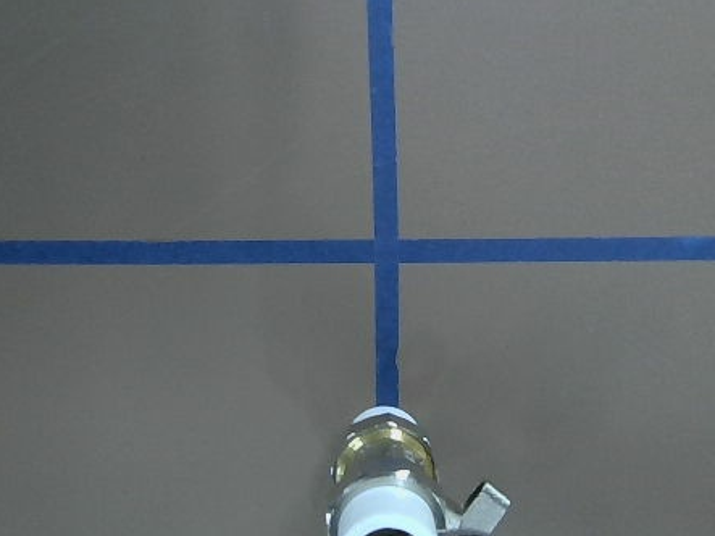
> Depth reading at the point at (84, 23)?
30.0 centimetres.
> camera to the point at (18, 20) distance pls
30.0 centimetres.
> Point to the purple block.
Can't see any purple block.
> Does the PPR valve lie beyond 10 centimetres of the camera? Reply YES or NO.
YES.
